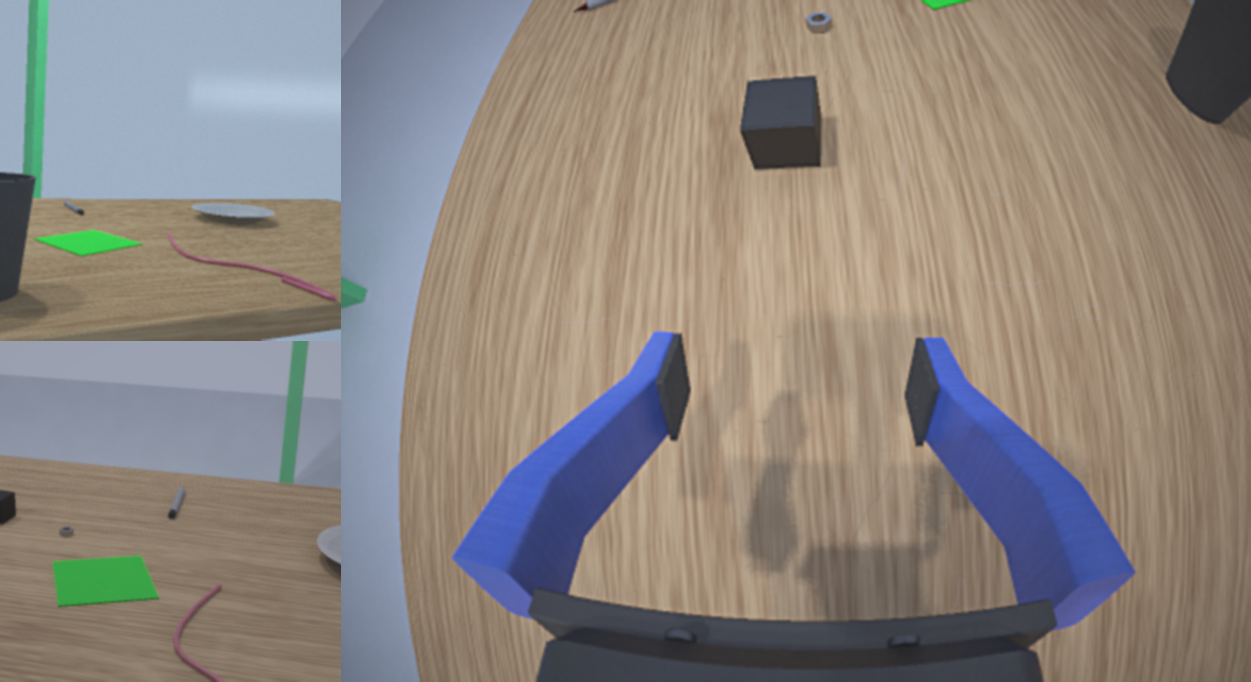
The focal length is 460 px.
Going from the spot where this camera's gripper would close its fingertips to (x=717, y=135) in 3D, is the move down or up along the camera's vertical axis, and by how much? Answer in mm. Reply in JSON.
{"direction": "up", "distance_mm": 129}

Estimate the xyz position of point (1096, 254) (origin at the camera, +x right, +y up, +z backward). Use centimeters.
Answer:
(15.8, 4.5, -20.2)

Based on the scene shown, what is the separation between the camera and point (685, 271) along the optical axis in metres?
0.230

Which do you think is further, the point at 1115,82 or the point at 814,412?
the point at 1115,82

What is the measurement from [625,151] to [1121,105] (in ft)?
1.073

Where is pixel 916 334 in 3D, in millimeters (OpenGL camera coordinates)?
(55, 3, -205)

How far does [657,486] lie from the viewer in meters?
0.203

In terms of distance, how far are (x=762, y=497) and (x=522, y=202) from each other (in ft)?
0.804

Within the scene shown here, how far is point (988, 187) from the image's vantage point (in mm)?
220

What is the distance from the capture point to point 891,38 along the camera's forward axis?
0.259 metres

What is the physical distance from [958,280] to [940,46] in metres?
0.172

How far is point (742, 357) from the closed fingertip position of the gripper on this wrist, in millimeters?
84

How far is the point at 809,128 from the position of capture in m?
0.204

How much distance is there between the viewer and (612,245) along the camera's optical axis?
242mm

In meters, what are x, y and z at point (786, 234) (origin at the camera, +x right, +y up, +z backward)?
(-0.005, 0.053, -0.228)

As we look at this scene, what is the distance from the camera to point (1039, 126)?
22.7 centimetres

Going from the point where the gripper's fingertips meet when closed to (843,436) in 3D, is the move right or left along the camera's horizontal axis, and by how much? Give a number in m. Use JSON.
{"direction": "right", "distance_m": 0.020}

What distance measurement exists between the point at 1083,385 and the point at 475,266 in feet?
1.203

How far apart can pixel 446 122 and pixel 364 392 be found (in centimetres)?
106.7

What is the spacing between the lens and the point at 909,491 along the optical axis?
0.188 metres

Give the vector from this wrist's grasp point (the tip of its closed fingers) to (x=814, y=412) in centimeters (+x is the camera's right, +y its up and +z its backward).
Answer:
(0.8, -2.5, -6.9)

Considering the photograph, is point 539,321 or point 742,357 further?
point 539,321

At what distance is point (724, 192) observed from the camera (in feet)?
0.787

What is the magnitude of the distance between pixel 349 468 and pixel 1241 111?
206.6 centimetres
